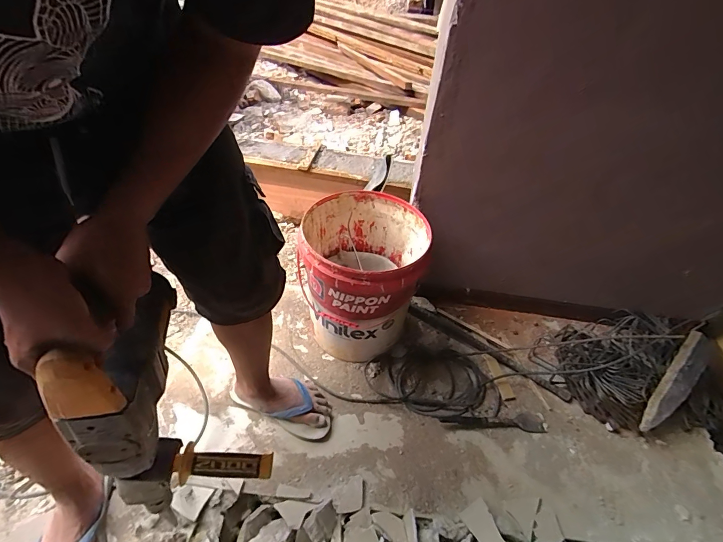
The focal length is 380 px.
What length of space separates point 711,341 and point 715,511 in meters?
0.625

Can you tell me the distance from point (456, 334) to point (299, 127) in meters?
1.402

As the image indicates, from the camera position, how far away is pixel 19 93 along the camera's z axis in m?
0.230

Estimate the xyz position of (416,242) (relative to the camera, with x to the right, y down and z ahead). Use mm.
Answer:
(145, -75, 989)

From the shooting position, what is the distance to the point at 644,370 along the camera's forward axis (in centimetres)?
109.9

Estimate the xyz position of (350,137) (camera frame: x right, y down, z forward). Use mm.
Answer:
(-55, -664, 1877)

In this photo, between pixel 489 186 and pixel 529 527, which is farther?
pixel 489 186

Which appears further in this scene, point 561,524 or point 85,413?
point 561,524

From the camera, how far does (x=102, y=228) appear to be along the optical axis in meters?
0.384

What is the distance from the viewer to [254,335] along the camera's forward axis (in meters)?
0.760

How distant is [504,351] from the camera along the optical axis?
1116mm

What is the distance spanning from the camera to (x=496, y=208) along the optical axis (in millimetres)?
1197

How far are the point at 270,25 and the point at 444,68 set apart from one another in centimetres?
56.5

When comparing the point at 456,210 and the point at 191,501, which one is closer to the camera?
the point at 191,501

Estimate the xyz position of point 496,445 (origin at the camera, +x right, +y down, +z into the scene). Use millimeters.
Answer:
(335, 433, 931)

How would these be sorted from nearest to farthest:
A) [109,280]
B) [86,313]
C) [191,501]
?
[86,313], [109,280], [191,501]

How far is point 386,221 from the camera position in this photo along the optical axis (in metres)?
1.042

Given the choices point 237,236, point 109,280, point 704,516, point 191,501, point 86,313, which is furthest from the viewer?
point 704,516

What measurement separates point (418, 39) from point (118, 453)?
2732 millimetres

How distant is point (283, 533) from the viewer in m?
0.743

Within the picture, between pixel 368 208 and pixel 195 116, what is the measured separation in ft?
2.217

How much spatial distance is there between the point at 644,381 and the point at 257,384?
3.374 ft

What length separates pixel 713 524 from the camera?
86.2 cm
